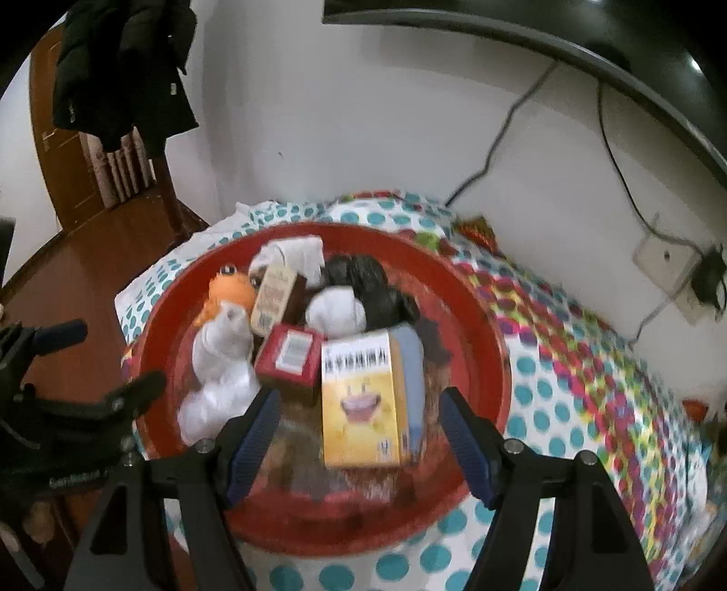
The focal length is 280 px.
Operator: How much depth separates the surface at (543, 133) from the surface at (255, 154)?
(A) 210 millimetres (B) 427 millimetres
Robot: (B)
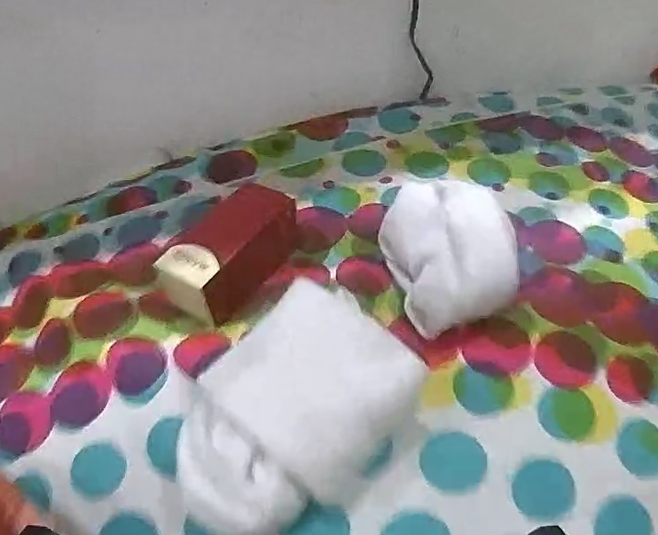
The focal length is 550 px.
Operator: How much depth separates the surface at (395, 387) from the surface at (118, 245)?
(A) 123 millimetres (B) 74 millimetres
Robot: (A)
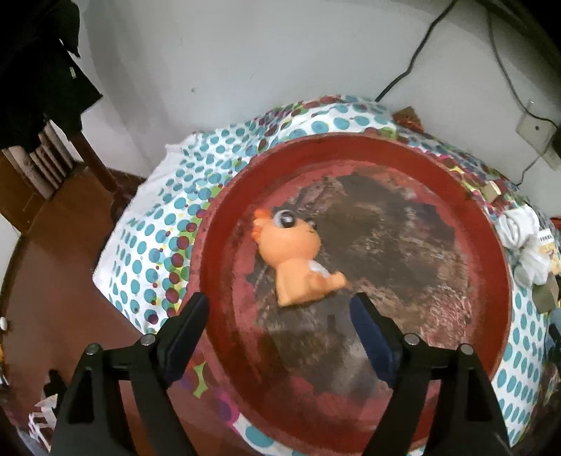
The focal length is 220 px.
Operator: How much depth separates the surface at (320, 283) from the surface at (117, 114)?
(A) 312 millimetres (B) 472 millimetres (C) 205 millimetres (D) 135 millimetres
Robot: (B)
